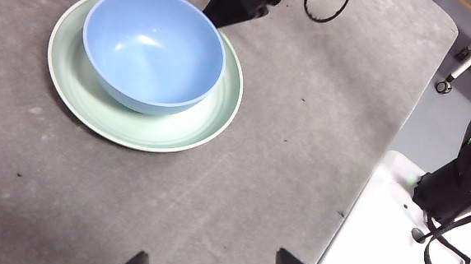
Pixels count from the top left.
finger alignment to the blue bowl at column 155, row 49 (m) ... left 0.067 and up 0.052
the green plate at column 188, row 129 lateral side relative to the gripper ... left
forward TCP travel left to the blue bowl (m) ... 0.342
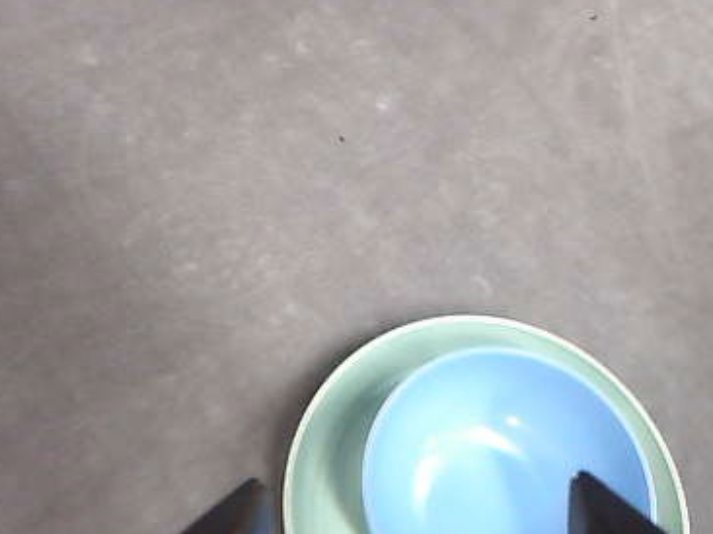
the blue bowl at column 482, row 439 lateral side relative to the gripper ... right
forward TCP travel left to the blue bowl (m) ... 0.295
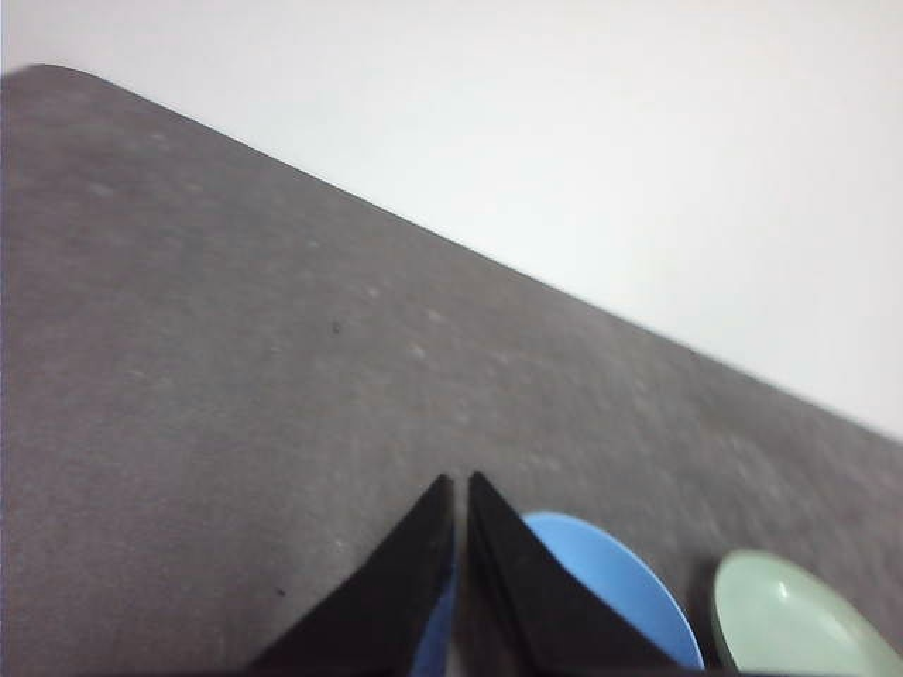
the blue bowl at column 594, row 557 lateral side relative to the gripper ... right
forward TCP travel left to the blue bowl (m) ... 0.224
